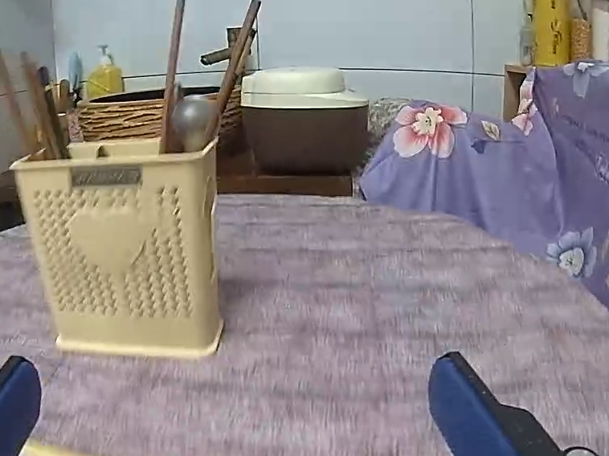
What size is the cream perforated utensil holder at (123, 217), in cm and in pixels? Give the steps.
Real size: about 16.7 cm
Opposite edges: (113, 140), (122, 354)
Size in the image = sqrt((122 - 113)^2 + (354 - 140)^2) = 214 px
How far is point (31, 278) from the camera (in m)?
0.505
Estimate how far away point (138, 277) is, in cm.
34.2
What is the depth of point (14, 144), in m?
1.133
